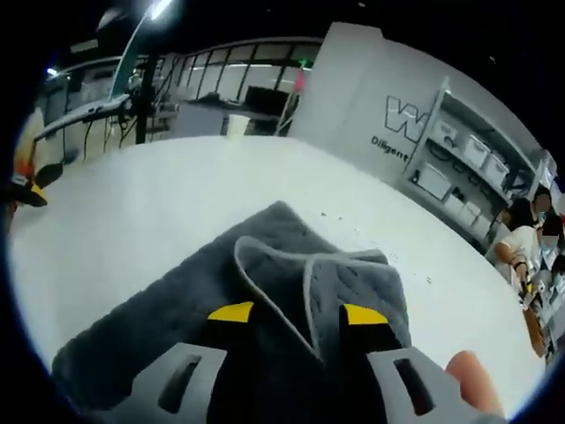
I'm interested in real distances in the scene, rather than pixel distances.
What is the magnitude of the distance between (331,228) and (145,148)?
470 millimetres

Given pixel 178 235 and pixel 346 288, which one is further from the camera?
pixel 178 235

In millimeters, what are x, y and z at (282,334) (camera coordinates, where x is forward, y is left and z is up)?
(110, 7, -78)

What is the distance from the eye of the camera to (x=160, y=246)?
158 millimetres

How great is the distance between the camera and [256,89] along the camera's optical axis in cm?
266.6

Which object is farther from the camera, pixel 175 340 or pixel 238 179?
pixel 238 179

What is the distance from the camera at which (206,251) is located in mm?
165

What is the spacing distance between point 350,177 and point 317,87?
2.194 m

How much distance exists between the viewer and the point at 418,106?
5.357 feet

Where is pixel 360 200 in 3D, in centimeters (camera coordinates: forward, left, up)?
(45.5, -17.4, 5.1)

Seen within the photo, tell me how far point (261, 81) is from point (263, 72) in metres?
0.209

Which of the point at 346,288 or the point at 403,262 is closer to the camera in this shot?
the point at 346,288

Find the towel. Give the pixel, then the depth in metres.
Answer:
(177,291), 0.120 metres

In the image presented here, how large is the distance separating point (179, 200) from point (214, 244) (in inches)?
4.25

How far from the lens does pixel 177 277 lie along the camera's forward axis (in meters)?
0.130

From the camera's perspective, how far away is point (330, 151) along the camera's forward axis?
2405 millimetres

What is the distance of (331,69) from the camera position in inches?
73.39

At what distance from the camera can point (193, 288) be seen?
12.9cm
